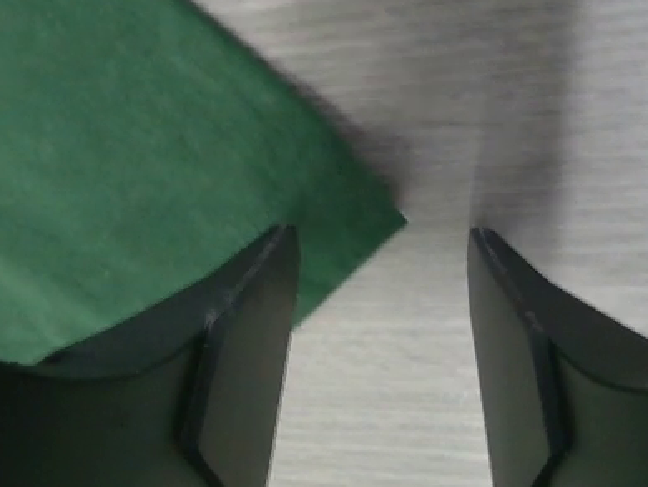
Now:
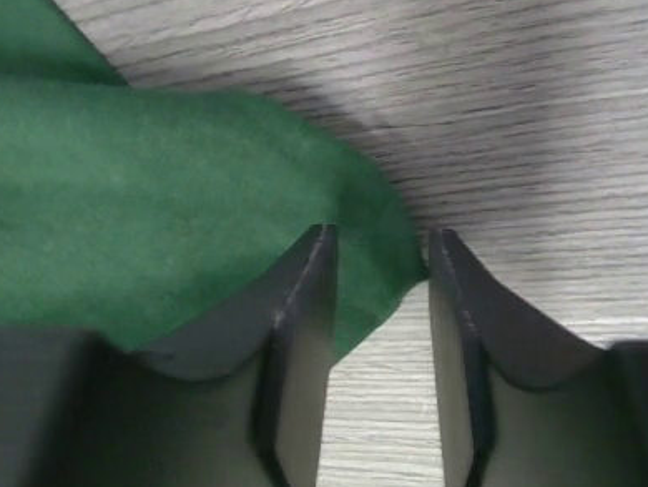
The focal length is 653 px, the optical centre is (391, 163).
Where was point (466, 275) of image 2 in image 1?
on the gripper
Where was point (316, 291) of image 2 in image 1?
on the gripper
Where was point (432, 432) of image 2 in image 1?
[468, 420]
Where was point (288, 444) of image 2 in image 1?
on the gripper
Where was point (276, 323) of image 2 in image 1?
on the gripper
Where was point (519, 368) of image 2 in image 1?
on the gripper
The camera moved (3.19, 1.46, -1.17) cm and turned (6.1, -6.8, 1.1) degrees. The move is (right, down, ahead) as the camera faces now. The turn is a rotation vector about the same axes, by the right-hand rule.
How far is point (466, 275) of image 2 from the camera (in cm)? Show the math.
Same point in image 1: it moves with the camera, so can't triangulate
Depth by eye ~ 10.9 cm
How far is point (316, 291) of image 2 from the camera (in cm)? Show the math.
Same point in image 1: it moves with the camera, so can't triangulate
Depth by eye ~ 10.9 cm
